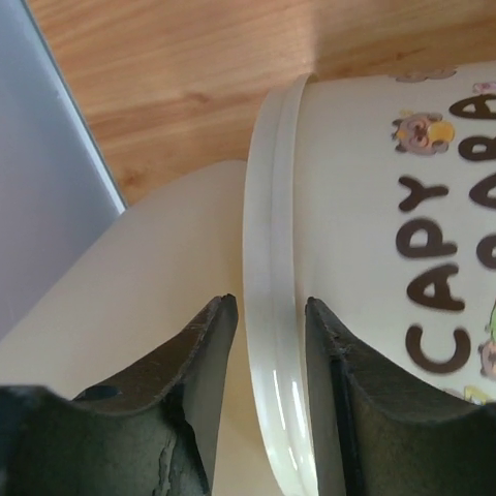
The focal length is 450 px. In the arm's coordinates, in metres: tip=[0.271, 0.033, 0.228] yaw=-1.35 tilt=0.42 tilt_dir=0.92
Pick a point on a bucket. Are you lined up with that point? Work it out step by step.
Bucket: at (473, 193)
Going straight down, the gripper lands at: (275, 283)
Gap right in the image ≈ 0.062 m
Gap up in the image ≈ 0.030 m
Image right, in the arm's axes = (cos(yaw), sin(yaw)) = (cos(-1.35), sin(-1.35)) = (0.219, -0.976)
Image up, in the arm's axes = (-sin(yaw), cos(yaw)) = (0.976, 0.219)
Move = gap right * image right + gap up * image up = 0.062 * (0.219, -0.976) + 0.030 * (0.976, 0.219) = (0.043, -0.054) m
Goal = tip + move = (0.271, 0.033) + (0.043, -0.054) = (0.314, -0.021) m
Distance to move = sqrt(0.043^2 + (-0.054)^2) = 0.069 m
Lined up (within 0.02 m)? 0.069 >= 0.02, so no
